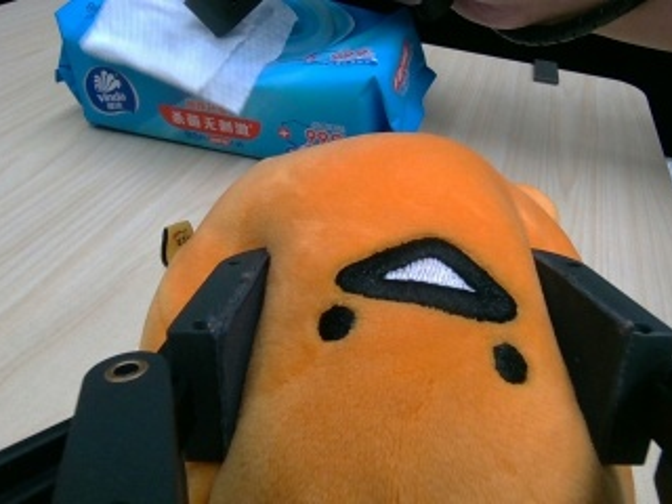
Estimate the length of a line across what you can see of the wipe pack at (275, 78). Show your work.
Actual size ≈ 23.8 cm
Opposite edges: (55, 78), (433, 78)
Size in the image = 433 - 55 = 378 px
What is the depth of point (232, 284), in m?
0.08
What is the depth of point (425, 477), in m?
0.06
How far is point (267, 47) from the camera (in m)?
0.24
